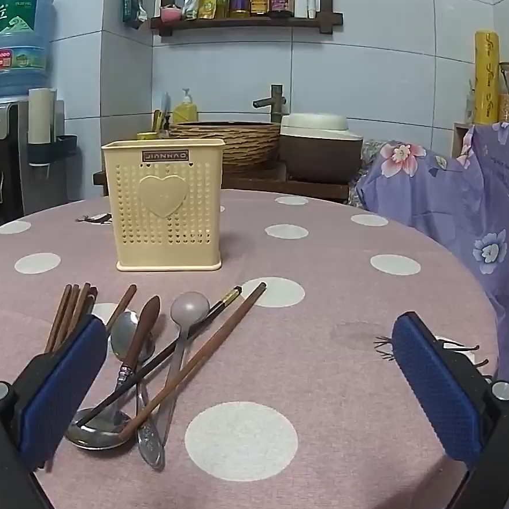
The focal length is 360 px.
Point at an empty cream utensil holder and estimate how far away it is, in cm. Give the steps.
Pixel: (166, 211)
Edges: (110, 205), (219, 204)
Apparent span = sqrt((219 - 110)^2 + (205 - 204)^2) = 109 px
Real span: about 13.0 cm
Distance from the camera = focal length * real span / apparent span = 360 * 13.0 / 109 = 42.9 cm
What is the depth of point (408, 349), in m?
0.097
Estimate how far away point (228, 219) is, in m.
0.639
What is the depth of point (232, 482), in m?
0.161
